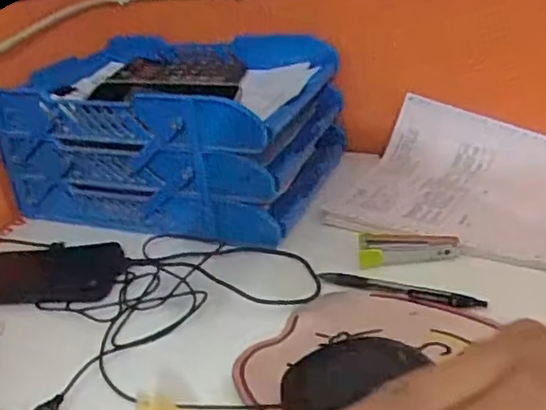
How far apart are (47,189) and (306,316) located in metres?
0.357

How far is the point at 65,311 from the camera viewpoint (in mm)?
562

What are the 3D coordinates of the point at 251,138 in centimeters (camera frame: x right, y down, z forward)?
(-2.0, -6.2, 58.6)

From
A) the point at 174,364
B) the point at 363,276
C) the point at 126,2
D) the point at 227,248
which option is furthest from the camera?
the point at 126,2

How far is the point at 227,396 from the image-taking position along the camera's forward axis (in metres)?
0.463

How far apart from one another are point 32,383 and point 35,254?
180 mm

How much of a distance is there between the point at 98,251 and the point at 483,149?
459 mm

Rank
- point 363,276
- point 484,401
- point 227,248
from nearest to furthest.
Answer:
1. point 484,401
2. point 363,276
3. point 227,248

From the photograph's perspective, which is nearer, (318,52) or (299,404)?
(299,404)

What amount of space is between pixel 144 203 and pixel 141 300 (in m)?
0.144

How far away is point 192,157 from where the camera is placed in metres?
0.619

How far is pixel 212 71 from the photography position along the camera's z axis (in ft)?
2.749

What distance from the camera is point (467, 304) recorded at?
1.689 ft

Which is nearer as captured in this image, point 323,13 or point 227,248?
point 227,248

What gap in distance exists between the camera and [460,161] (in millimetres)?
755

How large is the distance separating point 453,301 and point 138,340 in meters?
0.260

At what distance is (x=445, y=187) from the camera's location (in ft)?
2.302

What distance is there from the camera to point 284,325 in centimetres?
51.4

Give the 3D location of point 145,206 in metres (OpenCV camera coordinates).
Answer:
(-0.138, 0.001, 0.680)

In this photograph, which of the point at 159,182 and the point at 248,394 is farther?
the point at 159,182

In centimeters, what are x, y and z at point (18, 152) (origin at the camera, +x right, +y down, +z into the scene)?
(-28.5, -5.9, 69.8)

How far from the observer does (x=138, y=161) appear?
0.650m

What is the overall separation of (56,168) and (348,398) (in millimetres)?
441
